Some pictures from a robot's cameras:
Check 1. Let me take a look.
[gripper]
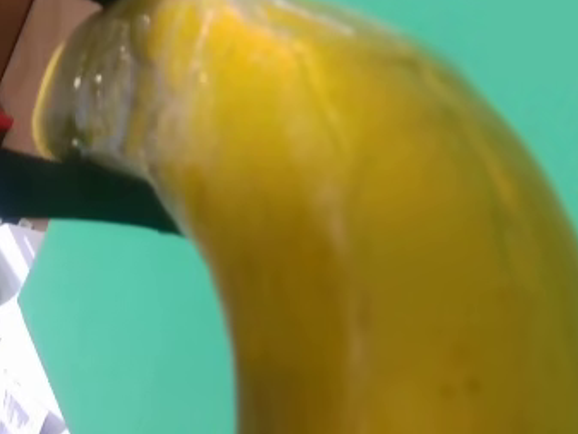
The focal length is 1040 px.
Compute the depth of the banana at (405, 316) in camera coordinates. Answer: approx. 9 centimeters
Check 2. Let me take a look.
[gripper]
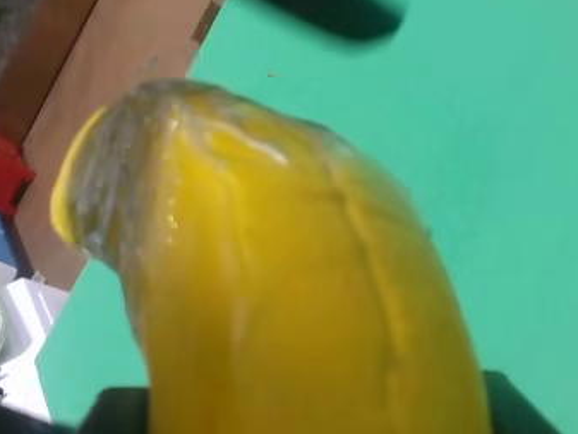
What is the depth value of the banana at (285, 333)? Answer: approx. 9 centimeters
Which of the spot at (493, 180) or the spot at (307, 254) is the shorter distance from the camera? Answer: the spot at (307, 254)
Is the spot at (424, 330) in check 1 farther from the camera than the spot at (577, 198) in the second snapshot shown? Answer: no
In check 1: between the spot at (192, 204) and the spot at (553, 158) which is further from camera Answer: the spot at (553, 158)
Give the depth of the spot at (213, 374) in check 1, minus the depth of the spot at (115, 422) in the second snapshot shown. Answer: 39 centimeters
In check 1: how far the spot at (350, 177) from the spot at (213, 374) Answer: approx. 40 centimeters
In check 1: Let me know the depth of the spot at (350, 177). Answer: approx. 10 centimeters
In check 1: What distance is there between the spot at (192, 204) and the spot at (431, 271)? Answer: approx. 3 centimeters
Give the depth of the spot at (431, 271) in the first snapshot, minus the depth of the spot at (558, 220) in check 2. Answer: -29 centimeters
